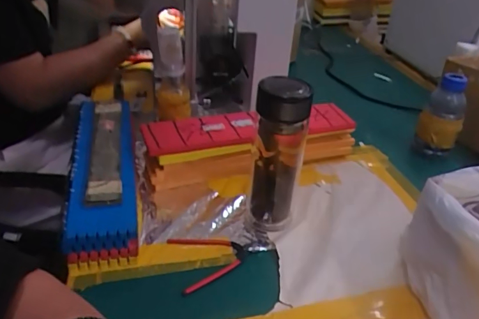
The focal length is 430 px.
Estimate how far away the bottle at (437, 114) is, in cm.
85.4
